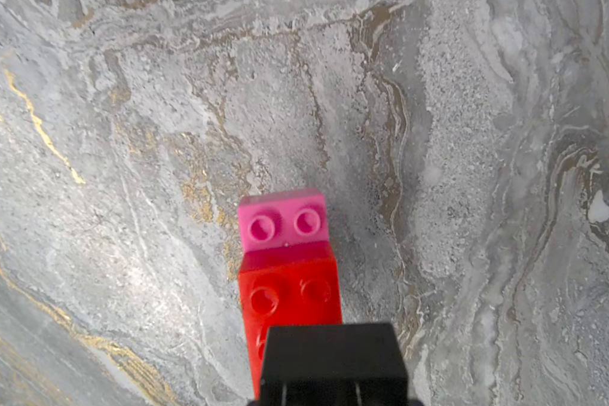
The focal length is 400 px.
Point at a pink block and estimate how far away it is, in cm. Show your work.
Position in the image: (285, 217)
Endpoints: (239, 225), (325, 213)
Apparent size = sqrt((325 - 239)^2 + (225 - 213)^2) = 87 px
Real size: about 3.1 cm
Distance from the camera = focal length * real size / apparent size = 400 * 3.1 / 87 = 14.3 cm
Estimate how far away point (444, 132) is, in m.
0.257
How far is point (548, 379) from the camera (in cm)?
30.5
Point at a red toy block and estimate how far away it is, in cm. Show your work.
Position in the image: (290, 277)
Endpoints: (244, 325), (340, 311)
Apparent size = sqrt((340 - 244)^2 + (325 - 311)^2) = 97 px
Real size: about 3.2 cm
Distance from the camera = focal length * real size / apparent size = 400 * 3.2 / 97 = 13.2 cm
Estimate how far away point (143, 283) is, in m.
0.234
